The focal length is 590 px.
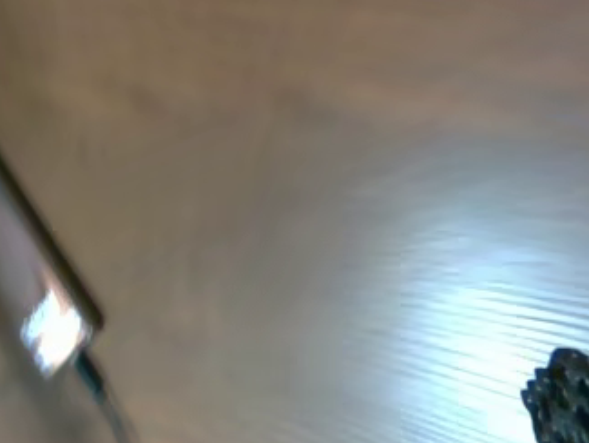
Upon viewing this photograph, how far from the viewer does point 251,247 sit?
10.44 inches

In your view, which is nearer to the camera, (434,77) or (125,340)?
(434,77)

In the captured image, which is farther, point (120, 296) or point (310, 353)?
point (120, 296)

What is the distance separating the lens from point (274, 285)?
26.4cm

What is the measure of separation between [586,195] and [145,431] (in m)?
0.264

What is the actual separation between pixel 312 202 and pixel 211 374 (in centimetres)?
11.4

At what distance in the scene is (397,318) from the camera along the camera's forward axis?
236mm

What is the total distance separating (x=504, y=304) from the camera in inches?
8.42

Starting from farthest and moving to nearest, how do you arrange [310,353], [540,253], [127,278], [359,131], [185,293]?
[127,278]
[185,293]
[310,353]
[359,131]
[540,253]

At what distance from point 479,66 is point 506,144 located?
2.7 centimetres

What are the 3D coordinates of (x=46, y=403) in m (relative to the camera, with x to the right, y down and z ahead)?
(-0.173, 0.127, 0.394)

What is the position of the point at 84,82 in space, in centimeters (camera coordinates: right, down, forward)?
(-11.0, -7.3, 29.6)

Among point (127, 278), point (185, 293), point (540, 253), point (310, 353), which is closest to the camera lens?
point (540, 253)

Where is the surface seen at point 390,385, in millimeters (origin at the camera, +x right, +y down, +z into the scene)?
(38, 66, 246)

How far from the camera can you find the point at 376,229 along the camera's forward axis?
0.761 ft

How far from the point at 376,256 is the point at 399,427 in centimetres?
7.2

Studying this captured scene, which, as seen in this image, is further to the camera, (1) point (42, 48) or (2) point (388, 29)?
(1) point (42, 48)

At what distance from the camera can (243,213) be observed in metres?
0.263

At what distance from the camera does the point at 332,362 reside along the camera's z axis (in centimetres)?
25.8

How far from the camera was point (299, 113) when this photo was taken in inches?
9.29

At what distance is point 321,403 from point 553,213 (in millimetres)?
129

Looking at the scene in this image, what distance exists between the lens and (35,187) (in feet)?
1.119

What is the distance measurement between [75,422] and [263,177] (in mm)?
239
